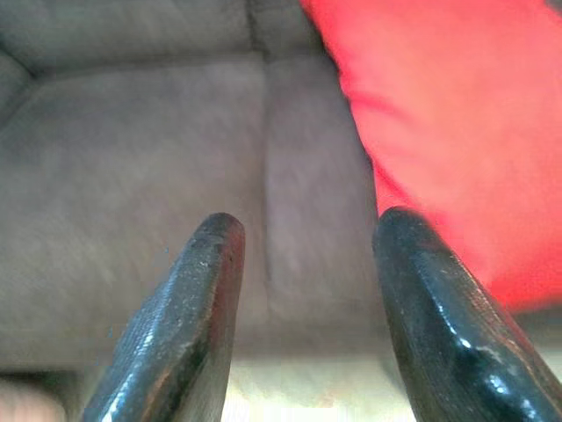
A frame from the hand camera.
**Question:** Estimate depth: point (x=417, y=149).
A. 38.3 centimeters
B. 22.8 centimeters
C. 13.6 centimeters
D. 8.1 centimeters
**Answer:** A. 38.3 centimeters

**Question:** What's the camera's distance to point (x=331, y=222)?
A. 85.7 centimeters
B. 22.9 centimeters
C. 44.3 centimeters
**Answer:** C. 44.3 centimeters

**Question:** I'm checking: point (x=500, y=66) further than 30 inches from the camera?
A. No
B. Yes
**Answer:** A. No

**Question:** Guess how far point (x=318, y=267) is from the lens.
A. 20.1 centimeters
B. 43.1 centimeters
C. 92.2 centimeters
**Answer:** B. 43.1 centimeters

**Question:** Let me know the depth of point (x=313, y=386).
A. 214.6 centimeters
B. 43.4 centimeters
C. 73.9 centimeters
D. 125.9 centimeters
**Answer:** C. 73.9 centimeters

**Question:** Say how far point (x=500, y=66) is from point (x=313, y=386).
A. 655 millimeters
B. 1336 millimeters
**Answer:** A. 655 millimeters

